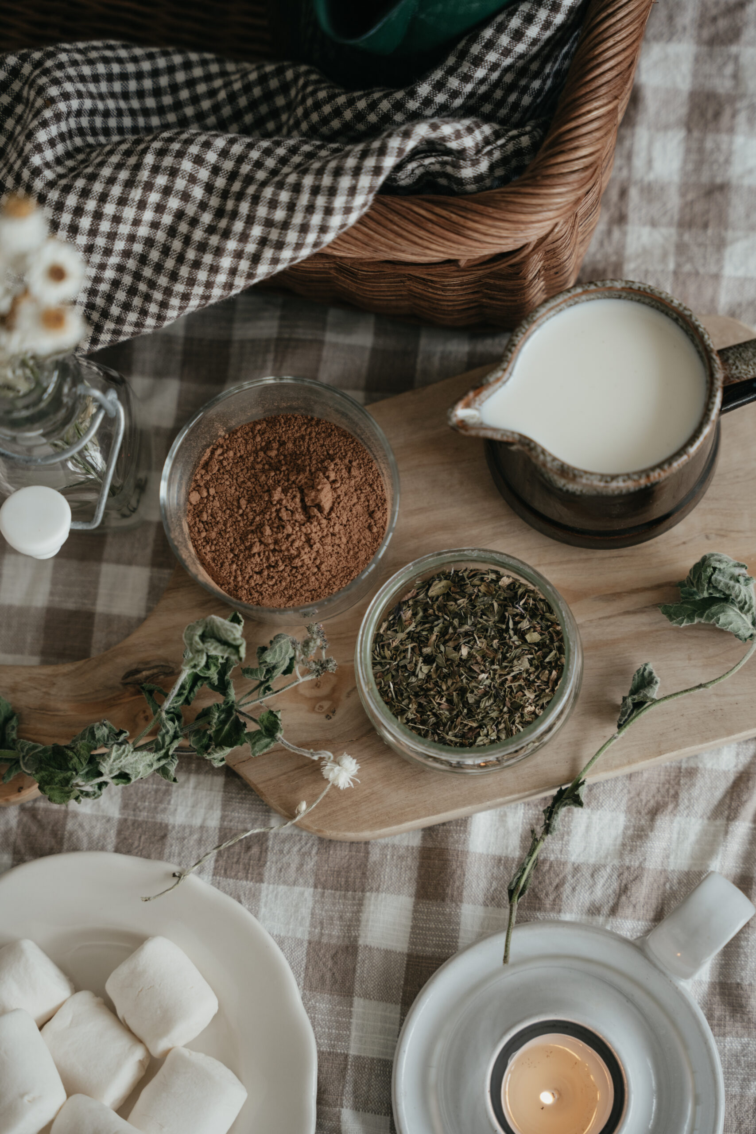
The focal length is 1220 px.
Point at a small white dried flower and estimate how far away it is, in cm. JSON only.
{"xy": [43, 328], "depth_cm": 31.1}
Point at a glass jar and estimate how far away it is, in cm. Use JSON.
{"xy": [250, 411], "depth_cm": 41.9}
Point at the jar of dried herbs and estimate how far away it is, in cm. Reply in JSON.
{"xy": [468, 661], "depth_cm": 38.3}
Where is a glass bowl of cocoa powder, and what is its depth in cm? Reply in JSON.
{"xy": [282, 499], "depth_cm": 39.0}
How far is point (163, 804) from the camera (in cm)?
43.1
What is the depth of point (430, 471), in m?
0.414
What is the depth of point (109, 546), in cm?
44.8
